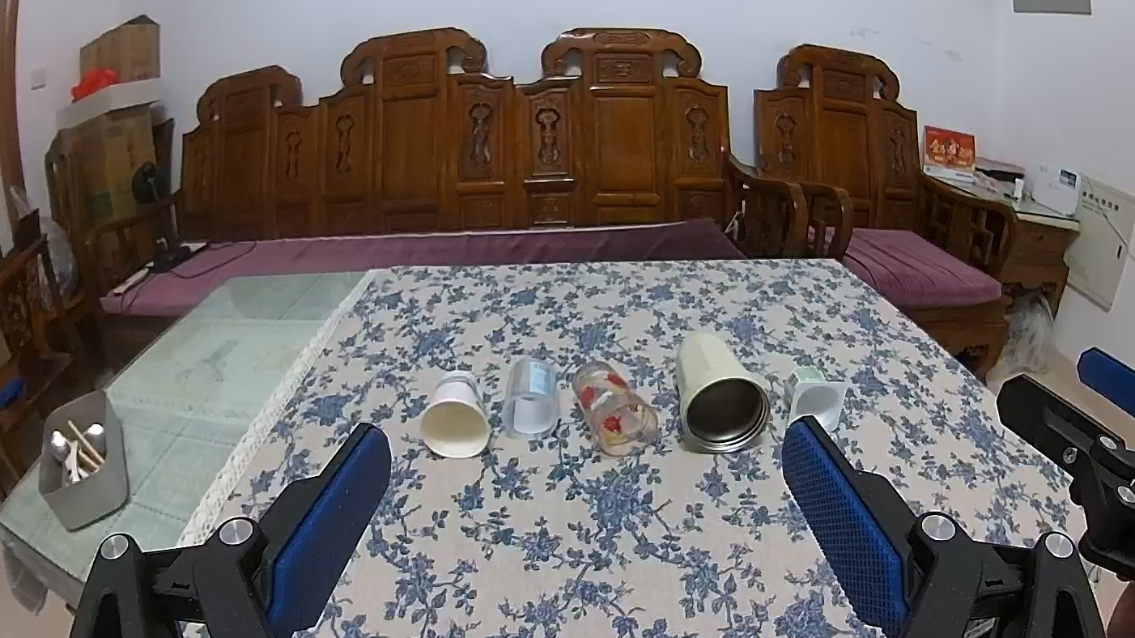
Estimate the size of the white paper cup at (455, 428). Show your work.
Physical size ≈ 8.4 cm
Edges: (441, 379), (464, 458)
Apparent size = √((464 - 441)² + (458 - 379)²) = 82 px
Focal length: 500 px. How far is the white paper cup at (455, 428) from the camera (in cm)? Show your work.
Distance from the camera = focal length × physical size / apparent size = 500 × 8.4 / 82 = 51.2 cm
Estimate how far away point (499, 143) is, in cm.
154.4
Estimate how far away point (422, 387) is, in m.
0.590
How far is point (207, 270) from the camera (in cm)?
124.0
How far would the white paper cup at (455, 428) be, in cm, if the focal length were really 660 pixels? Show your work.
Distance from the camera = focal length × physical size / apparent size = 660 × 8.4 / 82 = 67.6 cm
